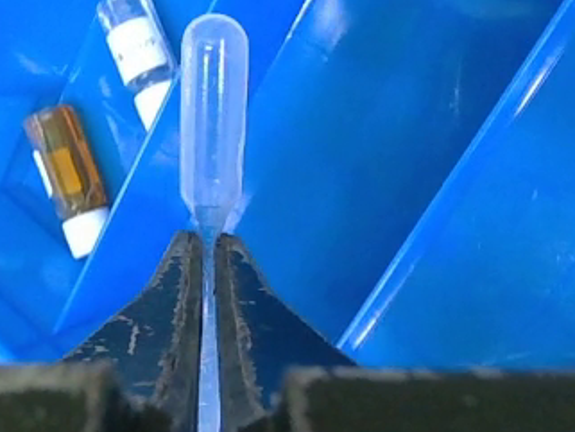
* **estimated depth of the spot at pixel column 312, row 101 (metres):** 0.254
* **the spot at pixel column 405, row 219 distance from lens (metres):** 0.248
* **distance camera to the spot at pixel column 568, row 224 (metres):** 0.229
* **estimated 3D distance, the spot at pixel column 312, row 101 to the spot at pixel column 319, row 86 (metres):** 0.006
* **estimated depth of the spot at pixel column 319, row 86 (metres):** 0.252
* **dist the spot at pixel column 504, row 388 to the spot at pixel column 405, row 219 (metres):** 0.215
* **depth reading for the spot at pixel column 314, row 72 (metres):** 0.252
